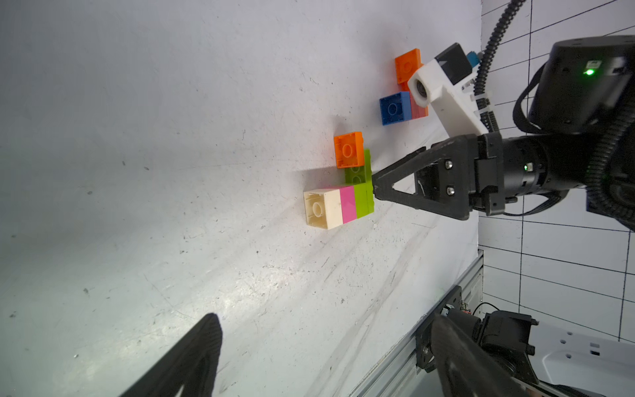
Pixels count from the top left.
From this vantage point, how far off is the blue brick at column 395, row 108?
A) 50 cm
B) 17 cm
C) 29 cm
D) 10 cm
C

Is the point at column 310, row 279 or the loose orange brick at column 407, row 67 the nearer one?
A) the loose orange brick at column 407, row 67
B) the point at column 310, row 279
B

Between the point at column 323, row 269 and the point at column 290, row 168, which is further from where the shot was taken?
A) the point at column 290, row 168
B) the point at column 323, row 269
B

